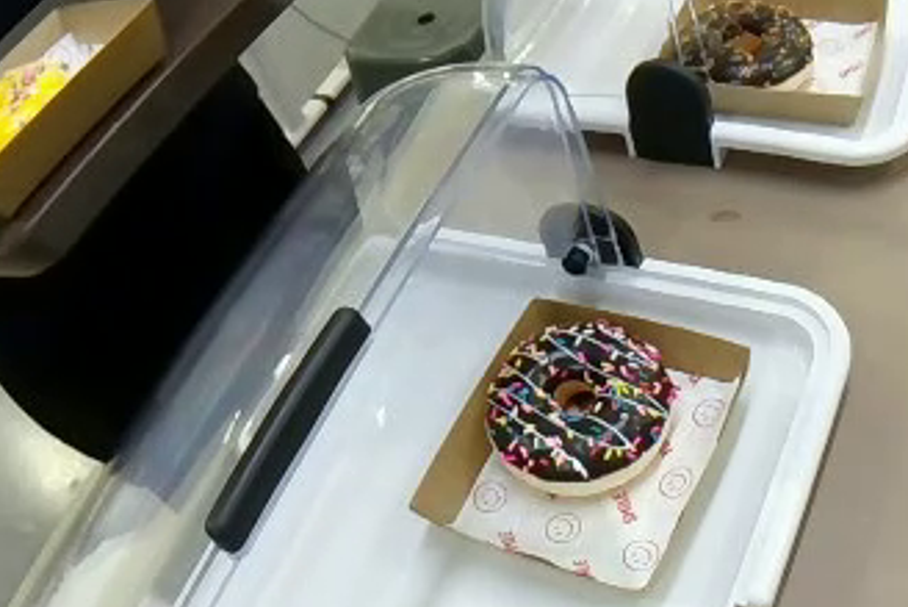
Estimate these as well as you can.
The sprinkled donut located at (582,397) — how wide is it in reality?

0.094 m

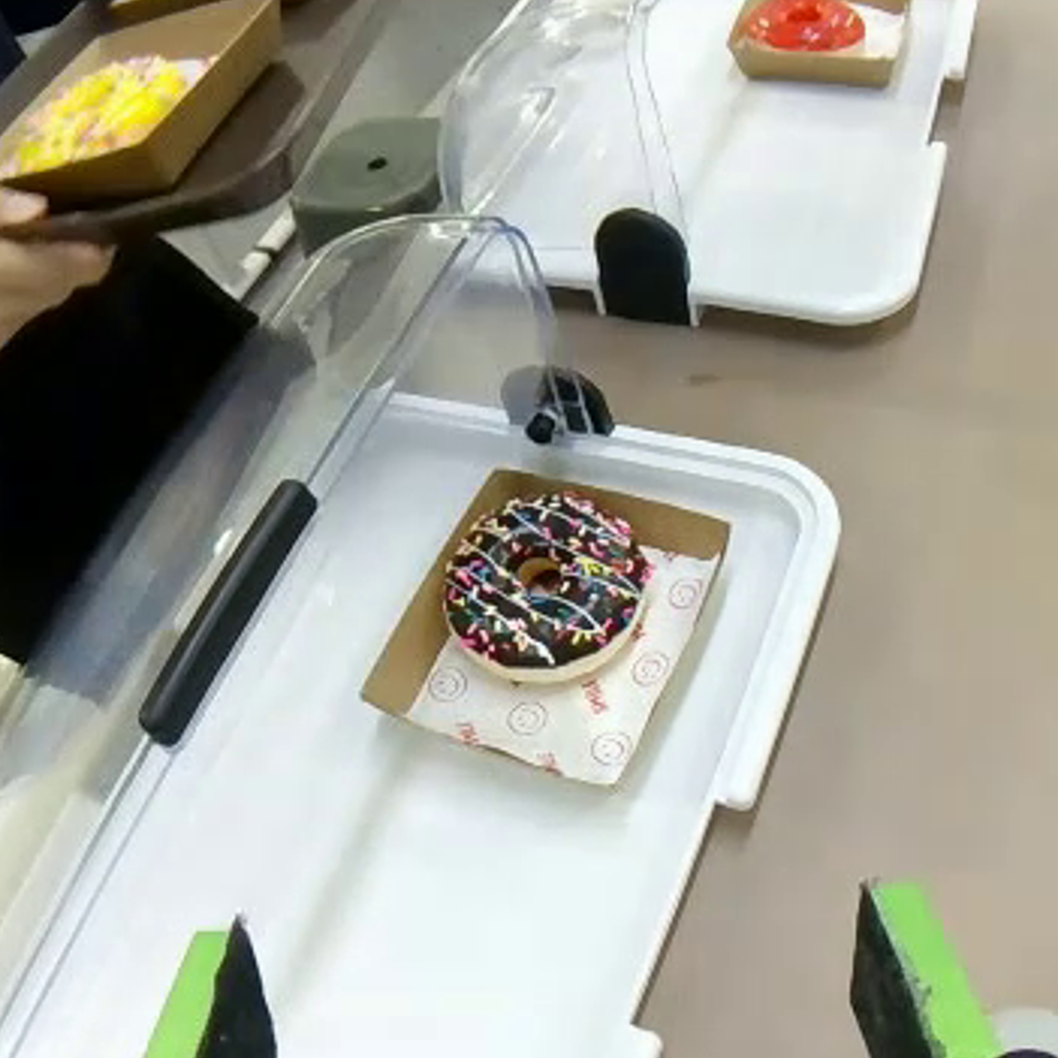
The chocolate donut located at (550,574) — how wide is it in reality?

0.092 m

